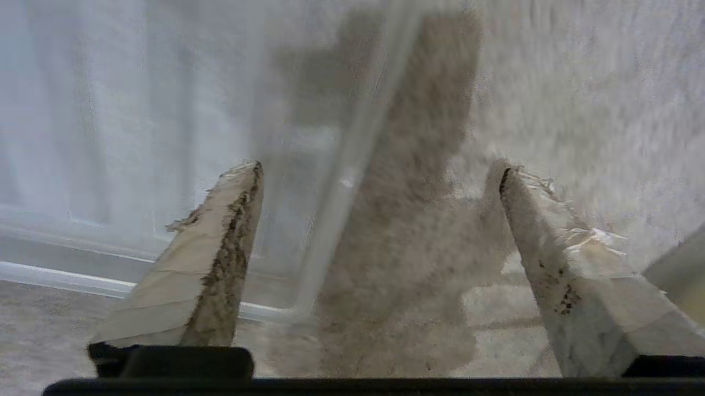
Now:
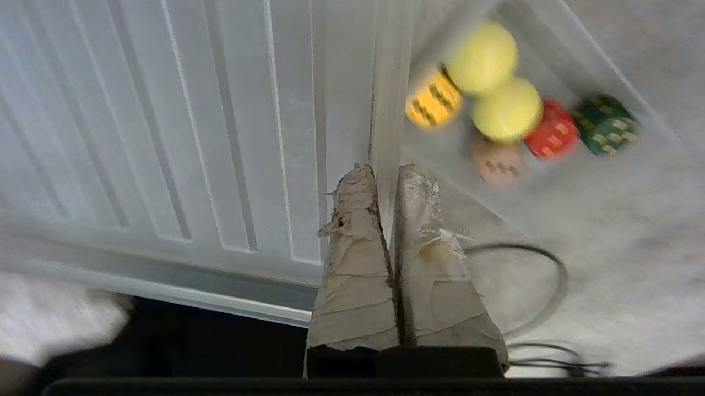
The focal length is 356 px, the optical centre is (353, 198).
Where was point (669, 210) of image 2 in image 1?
out of view
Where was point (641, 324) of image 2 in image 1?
out of view
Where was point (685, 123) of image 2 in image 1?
out of view
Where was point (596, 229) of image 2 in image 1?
out of view
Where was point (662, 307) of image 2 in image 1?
out of view
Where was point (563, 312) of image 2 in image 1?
out of view
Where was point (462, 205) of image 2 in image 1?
out of view
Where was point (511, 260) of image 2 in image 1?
out of view
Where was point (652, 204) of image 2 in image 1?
out of view
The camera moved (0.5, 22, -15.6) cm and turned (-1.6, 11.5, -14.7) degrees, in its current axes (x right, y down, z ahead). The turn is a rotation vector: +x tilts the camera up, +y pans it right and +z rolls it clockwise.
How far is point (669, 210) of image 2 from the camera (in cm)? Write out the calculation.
Same point in image 1: out of view, so can't triangulate
Depth by eye ≈ 49.8 cm
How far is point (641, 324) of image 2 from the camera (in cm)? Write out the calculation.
Same point in image 1: out of view, so can't triangulate
Depth by eye ≈ 68.6 cm
